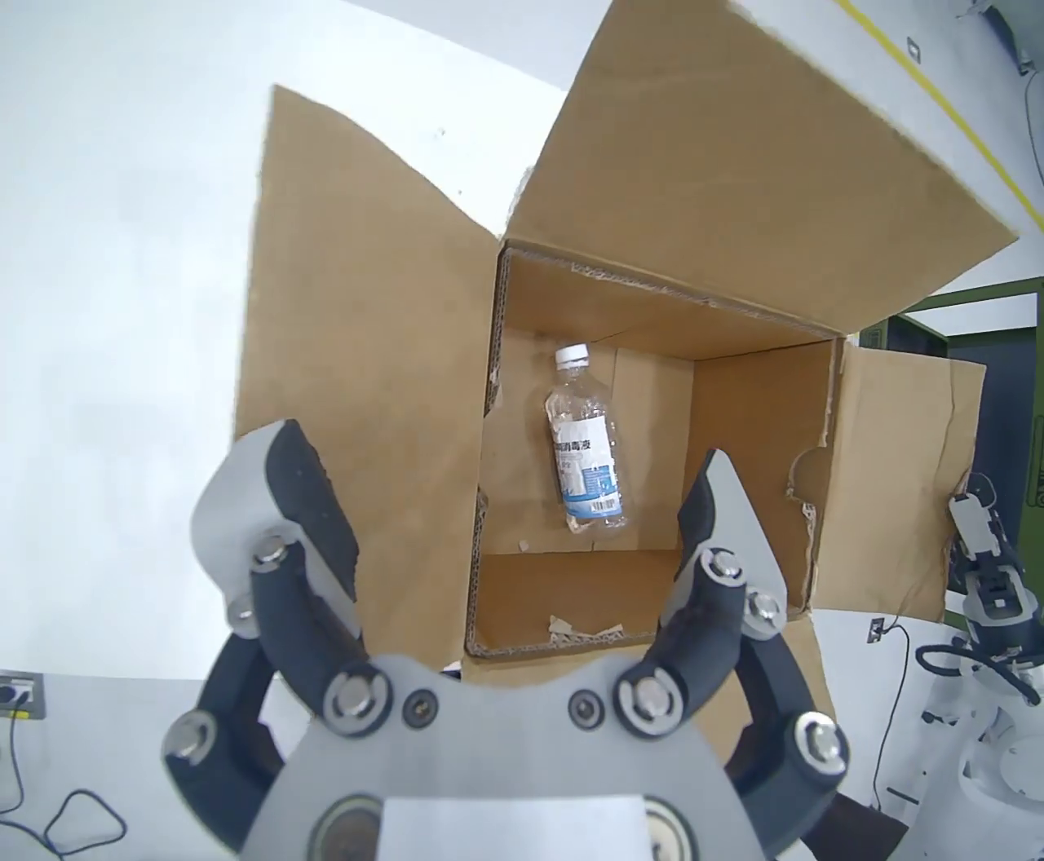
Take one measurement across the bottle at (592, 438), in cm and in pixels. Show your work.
Actual span ≈ 6.0 cm
Endpoints: (553, 445), (617, 434)
Span in pixels = √((617 − 553)² + (445 − 434)²) = 65 px
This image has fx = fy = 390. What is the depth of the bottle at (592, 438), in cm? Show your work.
Distance = focal length × actual span / span in pixels = 390 × 6.0 / 65 = 36.0 cm
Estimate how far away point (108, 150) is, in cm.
26.3
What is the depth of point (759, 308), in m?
0.269
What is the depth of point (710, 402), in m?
0.432
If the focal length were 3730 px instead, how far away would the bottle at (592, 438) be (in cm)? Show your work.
Distance = focal length × actual span / span in pixels = 3730 × 6.0 / 65 = 344.3 cm
